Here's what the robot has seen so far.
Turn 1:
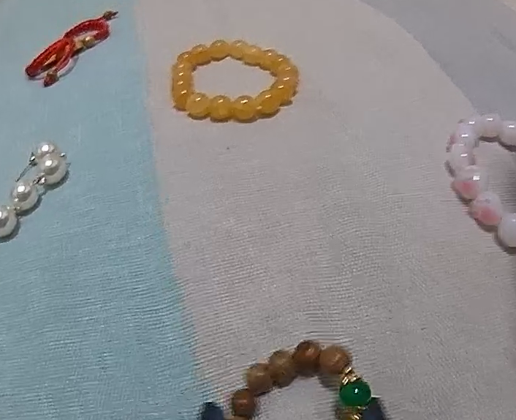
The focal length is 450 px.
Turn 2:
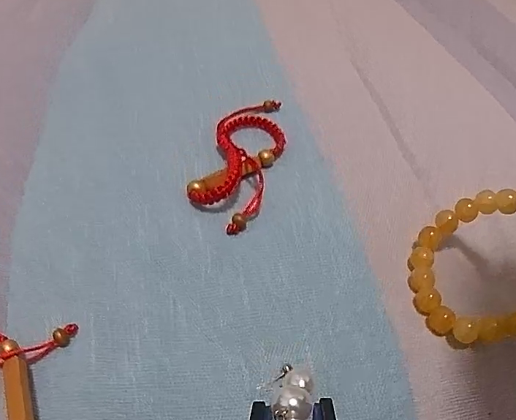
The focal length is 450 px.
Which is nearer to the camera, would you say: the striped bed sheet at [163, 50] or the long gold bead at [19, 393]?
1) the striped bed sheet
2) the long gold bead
2
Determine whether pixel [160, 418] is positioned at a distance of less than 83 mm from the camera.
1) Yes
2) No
2
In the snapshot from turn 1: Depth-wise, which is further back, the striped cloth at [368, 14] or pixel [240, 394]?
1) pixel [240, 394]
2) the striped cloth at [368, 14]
2
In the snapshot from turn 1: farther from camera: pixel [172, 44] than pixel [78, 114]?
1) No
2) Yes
2
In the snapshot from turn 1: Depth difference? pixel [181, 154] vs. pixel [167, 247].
28 mm
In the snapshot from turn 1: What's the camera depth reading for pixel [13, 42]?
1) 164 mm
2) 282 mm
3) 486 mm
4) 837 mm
2
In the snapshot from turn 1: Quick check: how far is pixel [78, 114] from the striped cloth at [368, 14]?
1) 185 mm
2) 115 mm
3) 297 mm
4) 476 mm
1
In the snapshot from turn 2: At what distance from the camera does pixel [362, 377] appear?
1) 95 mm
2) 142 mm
2
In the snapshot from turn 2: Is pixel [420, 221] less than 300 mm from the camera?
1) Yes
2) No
1
